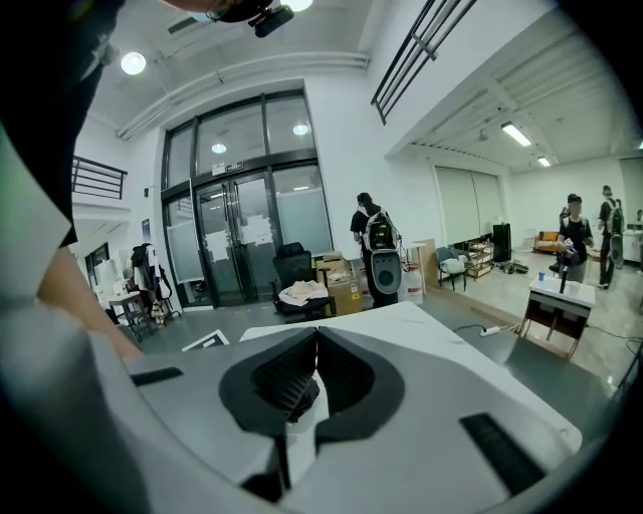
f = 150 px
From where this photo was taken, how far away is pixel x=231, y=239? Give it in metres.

Its depth is about 2.599 m.

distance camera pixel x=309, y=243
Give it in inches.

I'd estimate 108.1 in.

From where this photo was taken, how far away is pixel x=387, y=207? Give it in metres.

Roughly 2.498 m.

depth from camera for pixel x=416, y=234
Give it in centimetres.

258.4 cm.

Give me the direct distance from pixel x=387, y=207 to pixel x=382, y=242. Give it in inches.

Looks like 51.1 in.

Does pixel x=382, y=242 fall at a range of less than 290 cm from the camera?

yes

